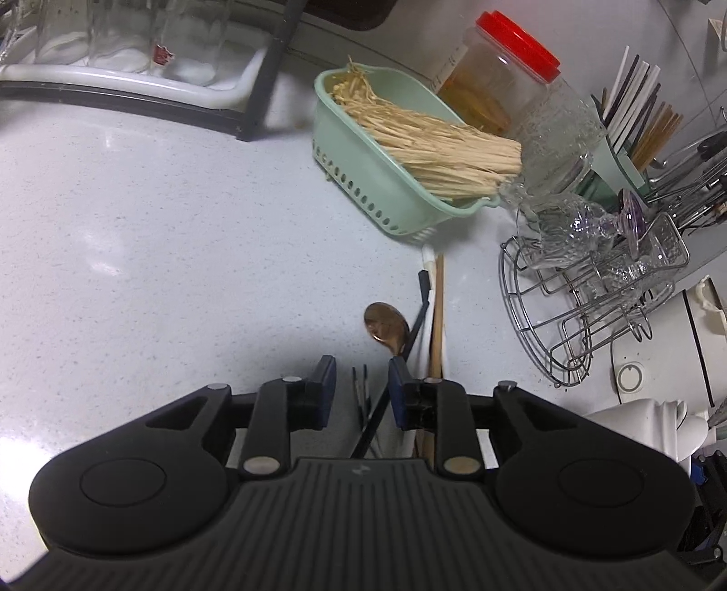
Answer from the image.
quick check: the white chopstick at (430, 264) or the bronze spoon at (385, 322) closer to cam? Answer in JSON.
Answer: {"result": "bronze spoon"}
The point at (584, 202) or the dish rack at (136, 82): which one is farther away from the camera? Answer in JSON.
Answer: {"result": "point at (584, 202)"}
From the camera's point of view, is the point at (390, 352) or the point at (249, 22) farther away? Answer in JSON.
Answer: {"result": "point at (249, 22)"}
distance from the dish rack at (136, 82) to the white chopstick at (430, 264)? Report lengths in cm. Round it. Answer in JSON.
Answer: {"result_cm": 26}
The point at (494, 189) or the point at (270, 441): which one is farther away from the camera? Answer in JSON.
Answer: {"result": "point at (494, 189)"}
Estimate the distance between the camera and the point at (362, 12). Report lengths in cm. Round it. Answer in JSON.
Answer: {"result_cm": 21}
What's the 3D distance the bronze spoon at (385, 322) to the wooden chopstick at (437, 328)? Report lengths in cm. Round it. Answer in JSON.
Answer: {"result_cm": 4}
